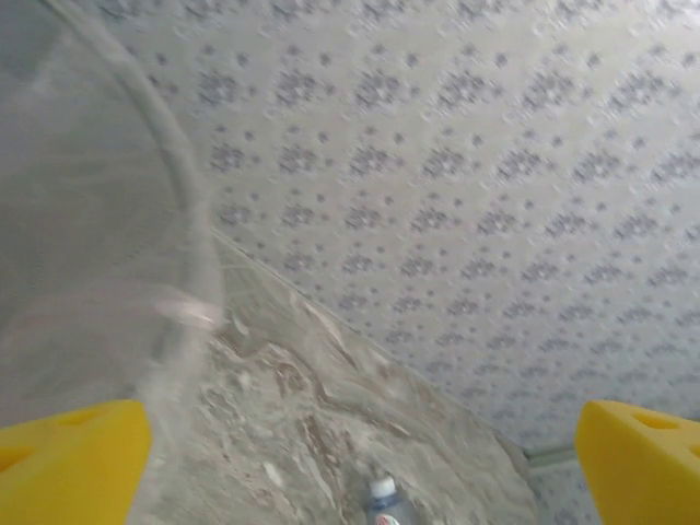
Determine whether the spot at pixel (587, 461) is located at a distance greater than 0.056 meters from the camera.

Yes

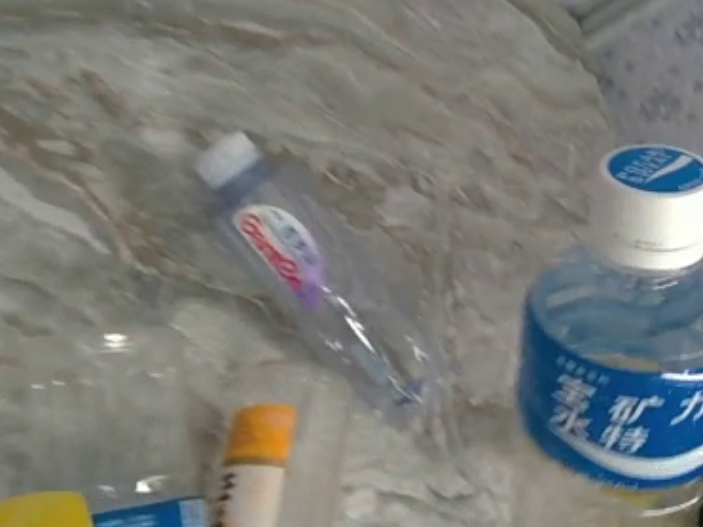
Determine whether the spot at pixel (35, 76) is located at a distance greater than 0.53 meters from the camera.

No

